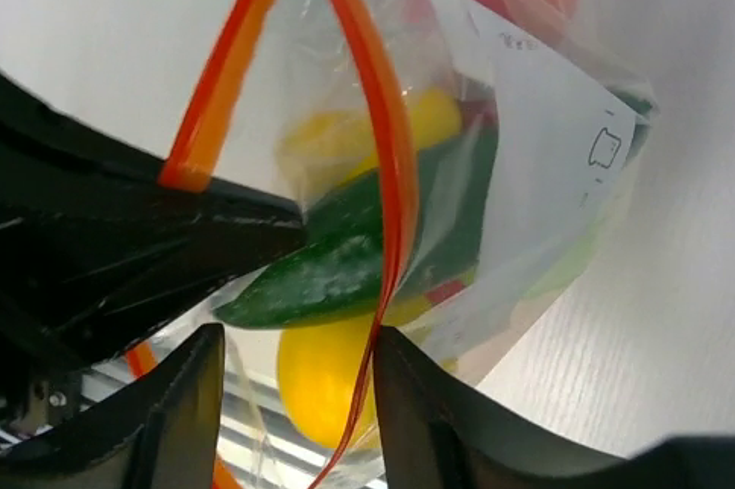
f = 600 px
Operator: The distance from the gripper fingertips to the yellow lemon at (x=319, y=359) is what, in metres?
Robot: About 0.092 m.
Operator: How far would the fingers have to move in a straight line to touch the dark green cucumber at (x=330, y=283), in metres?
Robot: About 0.062 m.
